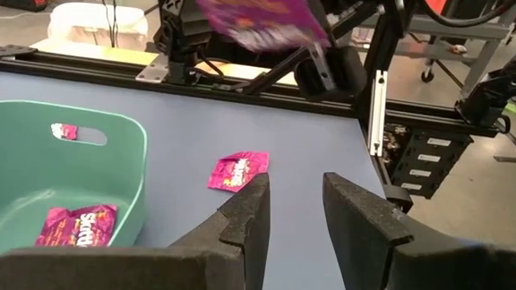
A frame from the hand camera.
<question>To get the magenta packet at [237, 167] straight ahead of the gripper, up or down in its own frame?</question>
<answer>down</answer>
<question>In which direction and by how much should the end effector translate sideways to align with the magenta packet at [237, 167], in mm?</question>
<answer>left 57 millimetres</answer>
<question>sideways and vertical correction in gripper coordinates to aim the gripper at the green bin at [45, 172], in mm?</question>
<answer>left 273 millimetres / down 95 millimetres</answer>
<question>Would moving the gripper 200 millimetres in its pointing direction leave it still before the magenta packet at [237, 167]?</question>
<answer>yes</answer>
